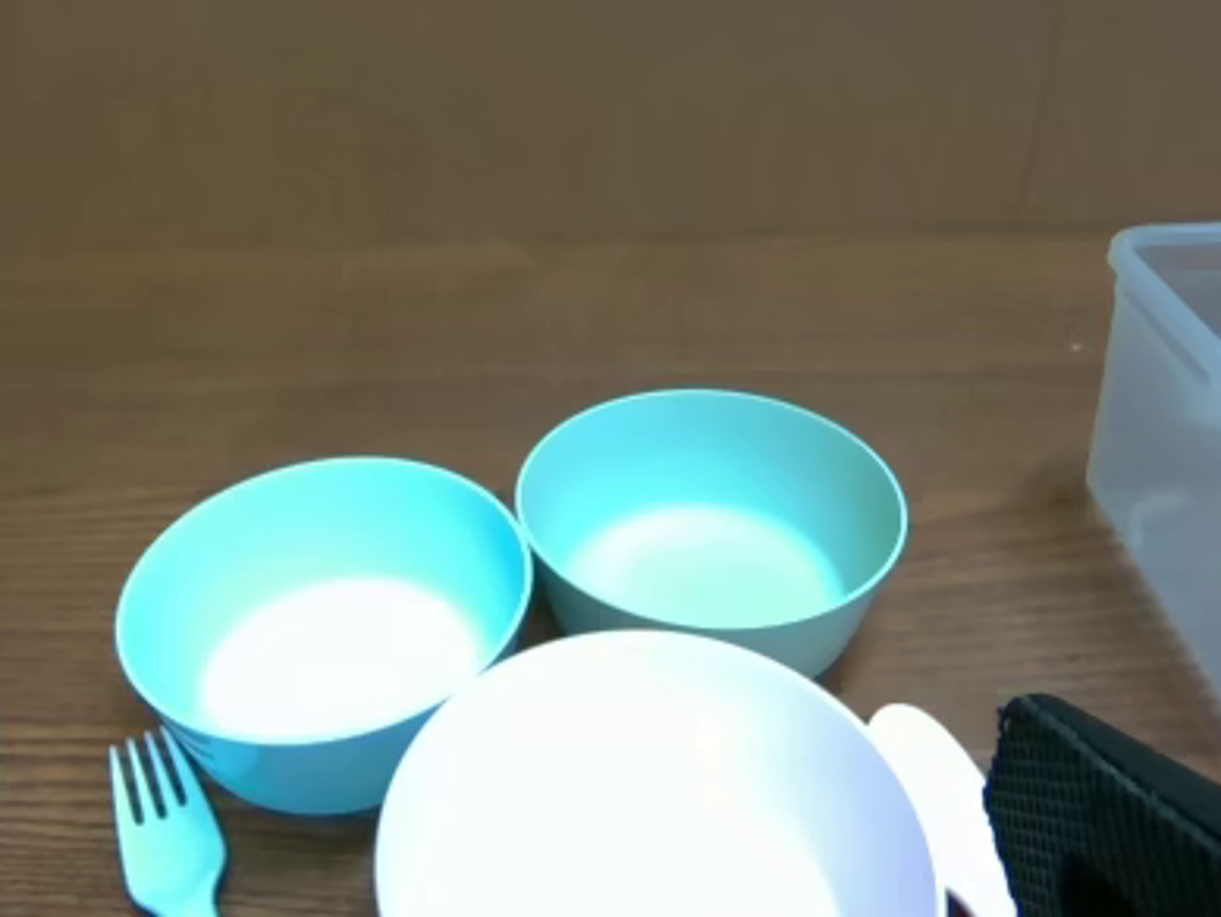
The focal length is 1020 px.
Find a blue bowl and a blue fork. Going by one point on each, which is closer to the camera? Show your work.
Blue bowl: at (324, 598), depth ≈ 34.8 cm
Blue fork: at (171, 840), depth ≈ 27.0 cm
Compare the depths: 27.0 < 34.8
Closer to the camera: blue fork
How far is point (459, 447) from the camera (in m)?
0.433
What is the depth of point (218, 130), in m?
0.603
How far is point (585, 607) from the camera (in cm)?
29.0
